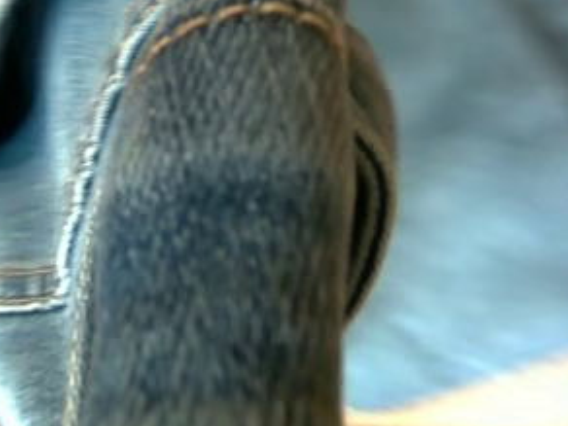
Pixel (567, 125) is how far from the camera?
Roughly 28.2 cm.
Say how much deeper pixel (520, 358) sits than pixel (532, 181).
Depth difference is 4.5 cm.
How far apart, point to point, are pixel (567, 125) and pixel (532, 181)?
Approximately 2.6 cm.
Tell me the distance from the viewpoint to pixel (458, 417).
35.5 cm from the camera.
